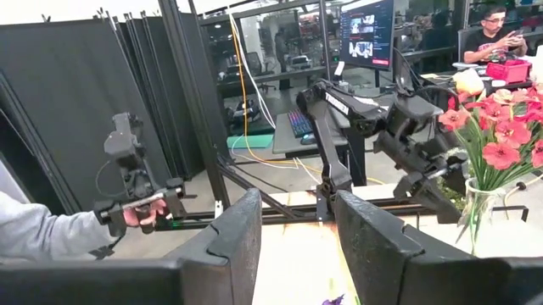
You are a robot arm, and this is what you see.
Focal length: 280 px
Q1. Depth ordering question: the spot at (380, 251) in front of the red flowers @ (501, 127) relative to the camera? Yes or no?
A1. yes

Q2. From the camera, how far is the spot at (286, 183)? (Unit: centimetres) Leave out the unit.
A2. 281.1

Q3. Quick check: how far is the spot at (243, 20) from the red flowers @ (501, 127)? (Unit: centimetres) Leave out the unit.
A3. 367.6

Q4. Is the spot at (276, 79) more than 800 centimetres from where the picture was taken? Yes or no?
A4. no

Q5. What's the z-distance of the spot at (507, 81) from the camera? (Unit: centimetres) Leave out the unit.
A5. 201.2

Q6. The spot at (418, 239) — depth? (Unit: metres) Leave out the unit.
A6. 0.066

